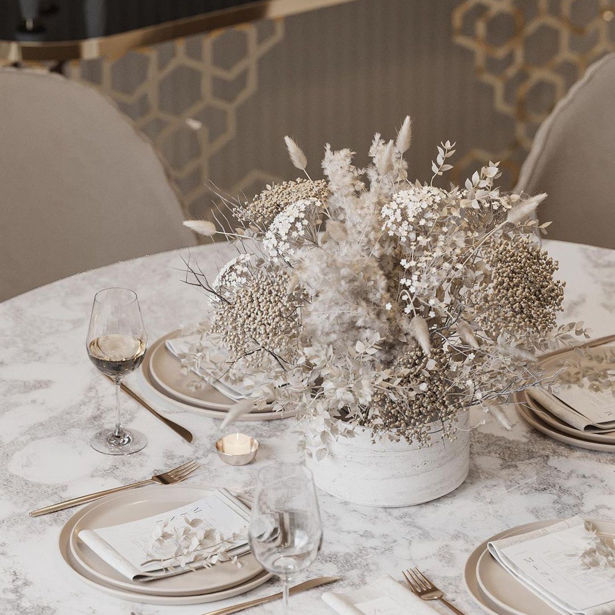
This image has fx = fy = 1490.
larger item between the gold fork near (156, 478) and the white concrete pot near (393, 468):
The gold fork.
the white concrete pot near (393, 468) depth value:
1.7 m.
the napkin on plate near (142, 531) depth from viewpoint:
1.6 m.
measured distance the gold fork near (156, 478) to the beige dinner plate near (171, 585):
0.2 m.
